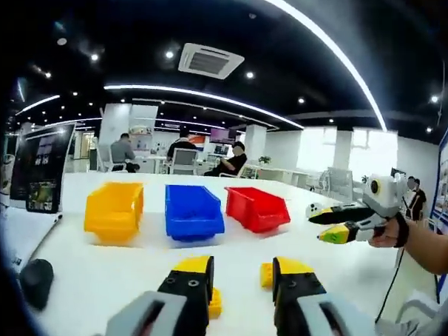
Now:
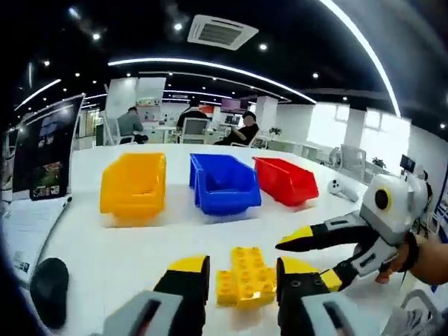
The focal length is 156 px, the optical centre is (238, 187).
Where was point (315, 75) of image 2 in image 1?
[301, 100]
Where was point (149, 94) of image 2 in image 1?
[142, 122]
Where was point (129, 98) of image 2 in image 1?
[123, 123]
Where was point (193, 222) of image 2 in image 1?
[164, 246]
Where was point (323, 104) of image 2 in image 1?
[311, 129]
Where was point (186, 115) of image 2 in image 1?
[176, 145]
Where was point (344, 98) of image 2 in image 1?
[331, 121]
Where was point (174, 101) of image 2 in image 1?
[167, 130]
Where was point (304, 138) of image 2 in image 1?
[293, 164]
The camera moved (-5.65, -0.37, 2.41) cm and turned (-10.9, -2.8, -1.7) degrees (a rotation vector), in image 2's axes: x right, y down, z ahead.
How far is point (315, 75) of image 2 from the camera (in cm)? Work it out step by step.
Same point in image 1: (301, 100)
Lens distortion: too large to triangulate
Depth by eye ≈ 285.5 cm
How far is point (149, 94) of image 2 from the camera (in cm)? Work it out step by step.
Same point in image 1: (142, 122)
Lens distortion: too large to triangulate
Depth by eye ≈ 288.5 cm
